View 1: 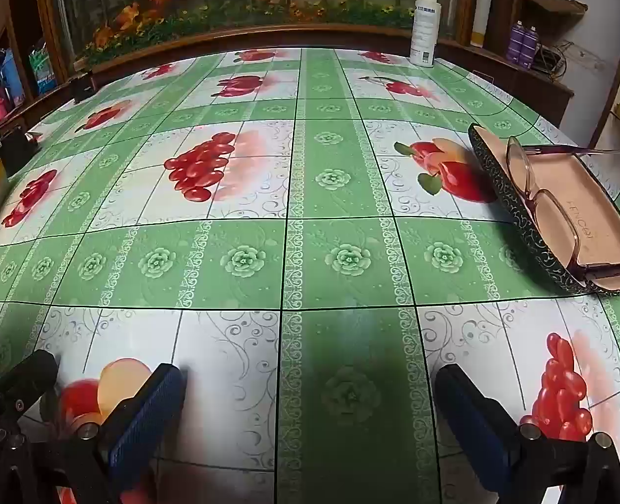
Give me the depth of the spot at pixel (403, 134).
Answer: 24.6 cm.
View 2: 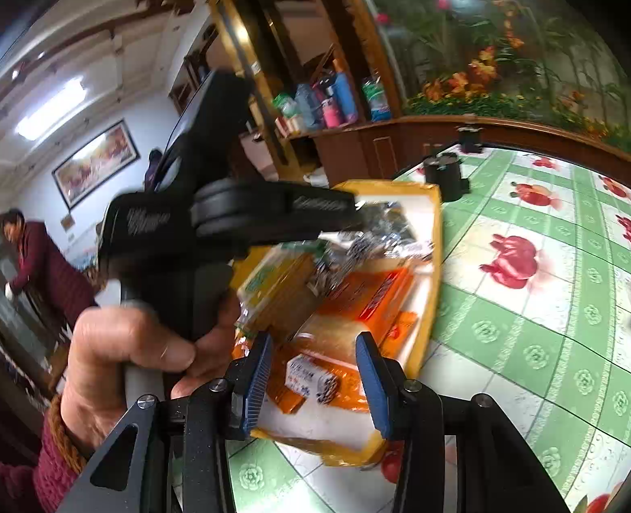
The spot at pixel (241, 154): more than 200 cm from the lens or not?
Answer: Yes.
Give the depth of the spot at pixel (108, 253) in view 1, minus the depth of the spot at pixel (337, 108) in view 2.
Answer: -126.0 cm.
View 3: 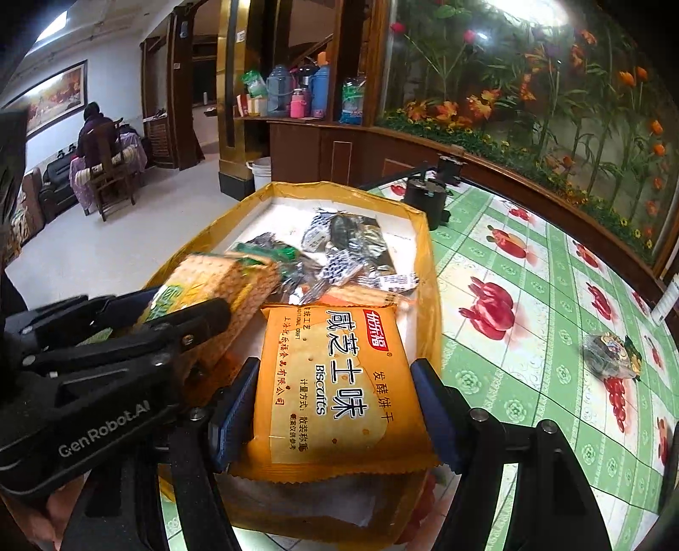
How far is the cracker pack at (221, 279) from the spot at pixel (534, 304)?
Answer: 31.7 cm.
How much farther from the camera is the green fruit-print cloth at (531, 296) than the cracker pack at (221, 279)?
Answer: 11.7 cm.
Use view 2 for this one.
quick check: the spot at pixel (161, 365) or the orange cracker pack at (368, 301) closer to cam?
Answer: The spot at pixel (161, 365).
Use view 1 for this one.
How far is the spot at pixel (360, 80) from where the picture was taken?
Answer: 35.2 cm.
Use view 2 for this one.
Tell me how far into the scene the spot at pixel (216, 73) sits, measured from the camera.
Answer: 9.7 cm.
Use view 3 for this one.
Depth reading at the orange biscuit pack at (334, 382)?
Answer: 10.4 cm.
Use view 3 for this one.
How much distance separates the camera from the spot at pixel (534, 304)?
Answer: 24.2 cm.
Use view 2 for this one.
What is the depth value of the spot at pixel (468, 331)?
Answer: 16.0 cm.
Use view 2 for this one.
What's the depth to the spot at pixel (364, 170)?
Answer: 148.3 cm.
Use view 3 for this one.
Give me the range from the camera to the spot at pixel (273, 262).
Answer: 17.4 cm.
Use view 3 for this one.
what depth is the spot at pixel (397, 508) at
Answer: 8.3 cm.
